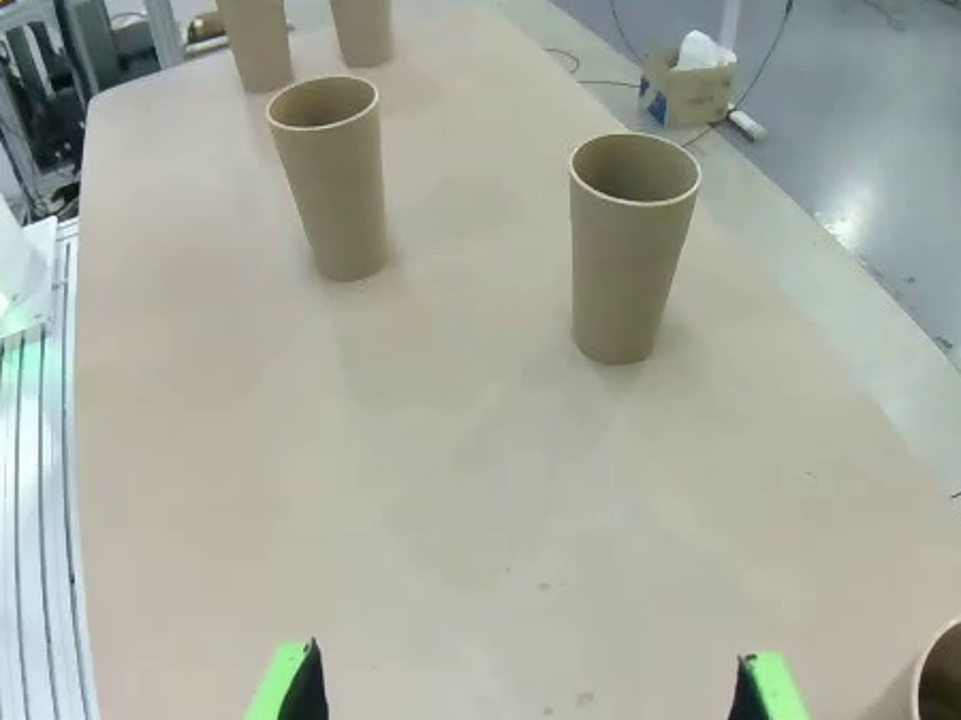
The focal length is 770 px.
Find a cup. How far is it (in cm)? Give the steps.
Pixel: (618, 169)
Edges: (573, 248), (680, 248)
Apparent size = 680 - 573 = 107 px
Physical size ≈ 7.3 cm
Distance = focal length * physical size / apparent size = 770 * 7.3 / 107 = 52.5 cm
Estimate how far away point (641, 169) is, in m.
0.518
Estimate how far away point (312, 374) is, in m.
0.592
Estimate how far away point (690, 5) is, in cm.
304.5
